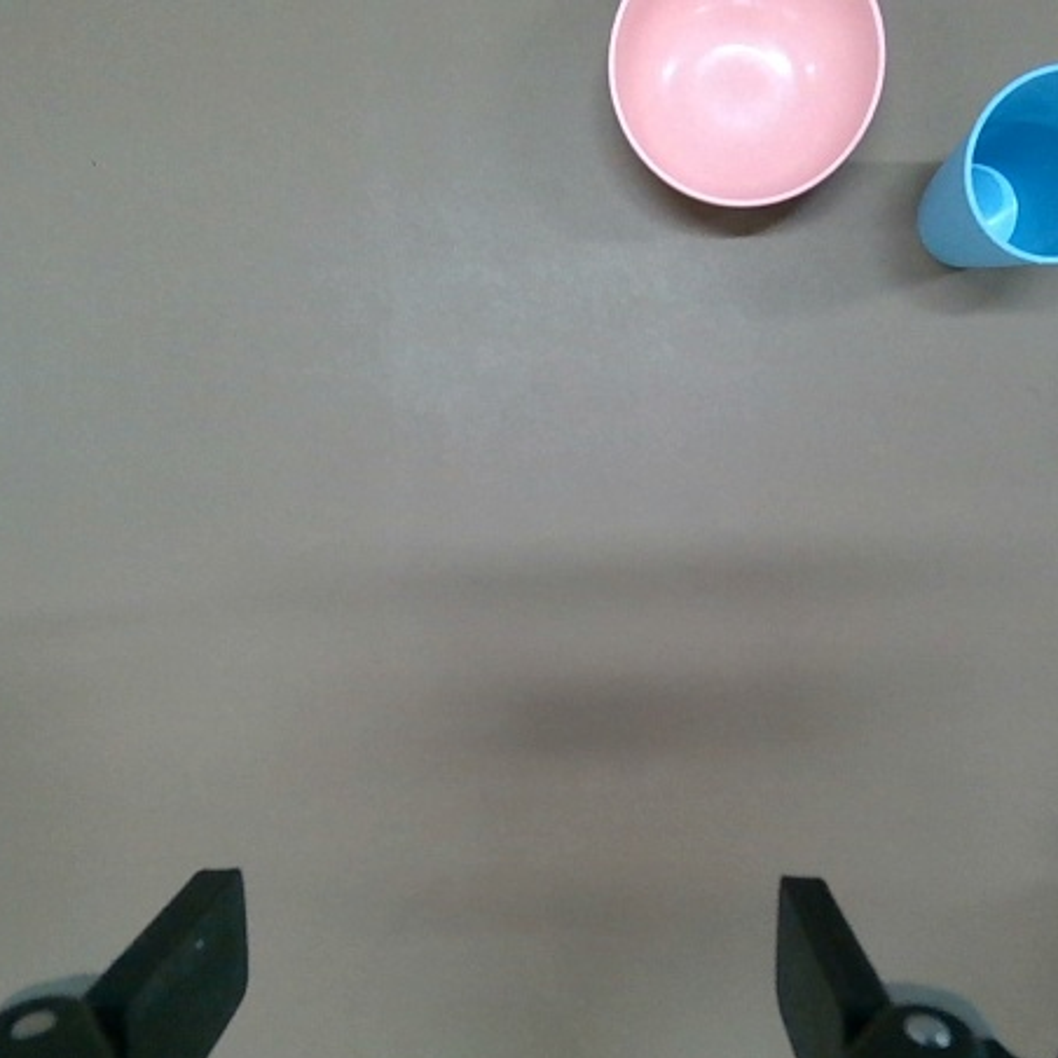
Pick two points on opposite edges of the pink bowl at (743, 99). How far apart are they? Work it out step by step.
Real span: about 13.0 cm
Edges: (614, 102), (876, 102)
Apparent span = 876 - 614 = 262 px
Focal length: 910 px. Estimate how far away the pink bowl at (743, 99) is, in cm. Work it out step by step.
Depth = focal length * real span / apparent span = 910 * 13.0 / 262 = 45.2 cm
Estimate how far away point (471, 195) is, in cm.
50.6
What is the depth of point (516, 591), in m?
0.544
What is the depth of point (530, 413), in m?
0.526
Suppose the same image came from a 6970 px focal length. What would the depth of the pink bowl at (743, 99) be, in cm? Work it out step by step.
Depth = focal length * real span / apparent span = 6970 * 13.0 / 262 = 345.8 cm
